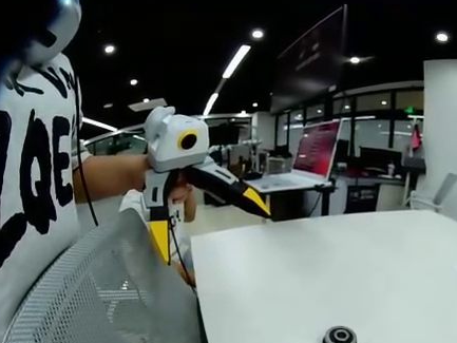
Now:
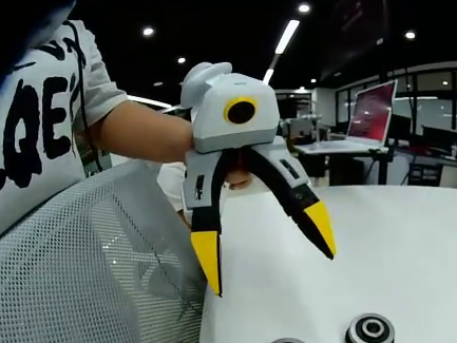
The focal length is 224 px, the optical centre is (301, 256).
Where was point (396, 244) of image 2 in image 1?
[345, 269]
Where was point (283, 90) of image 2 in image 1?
[225, 114]
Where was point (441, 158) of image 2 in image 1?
[378, 178]
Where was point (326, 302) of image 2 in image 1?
[301, 321]
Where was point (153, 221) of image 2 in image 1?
[150, 266]
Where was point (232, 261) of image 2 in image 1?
[216, 296]
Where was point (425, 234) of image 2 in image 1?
[368, 258]
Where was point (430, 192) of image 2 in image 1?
[370, 217]
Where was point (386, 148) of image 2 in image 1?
[330, 182]
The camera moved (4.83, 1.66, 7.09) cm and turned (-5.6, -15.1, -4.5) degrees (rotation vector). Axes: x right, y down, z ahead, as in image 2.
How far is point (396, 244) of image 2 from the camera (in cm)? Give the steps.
In image 1: (345, 269)
Lens distortion: too large to triangulate
Depth ≈ 33.5 cm
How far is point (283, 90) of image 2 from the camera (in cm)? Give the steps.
In image 1: (225, 114)
Lens distortion: too large to triangulate
Depth ≈ 370.4 cm
